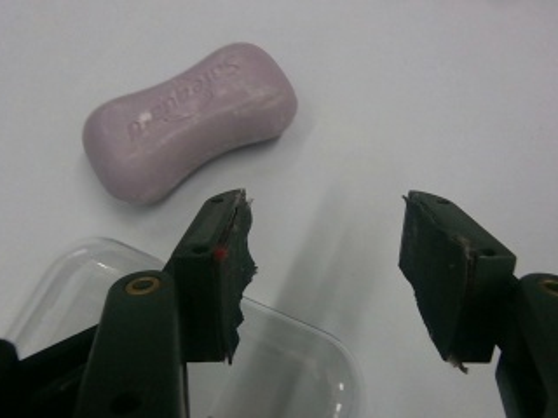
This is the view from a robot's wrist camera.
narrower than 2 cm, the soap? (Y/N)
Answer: N.
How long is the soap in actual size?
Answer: 9.1 cm.
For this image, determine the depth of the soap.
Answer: 15.6 cm.
